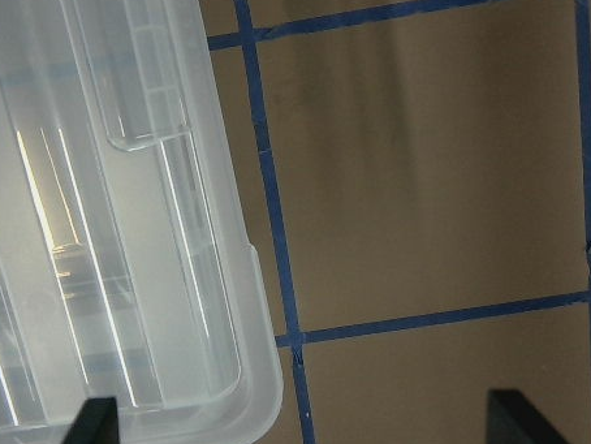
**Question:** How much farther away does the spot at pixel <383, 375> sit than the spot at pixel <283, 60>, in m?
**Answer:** 0.071m.

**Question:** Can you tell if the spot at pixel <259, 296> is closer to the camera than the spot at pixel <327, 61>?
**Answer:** Yep.

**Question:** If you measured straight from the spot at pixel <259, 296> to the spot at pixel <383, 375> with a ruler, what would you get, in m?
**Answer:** 0.237m.

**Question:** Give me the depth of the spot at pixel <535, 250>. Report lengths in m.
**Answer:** 0.479m.

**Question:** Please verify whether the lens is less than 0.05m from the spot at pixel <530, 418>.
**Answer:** Nope.

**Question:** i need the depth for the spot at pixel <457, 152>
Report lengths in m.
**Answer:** 0.455m.

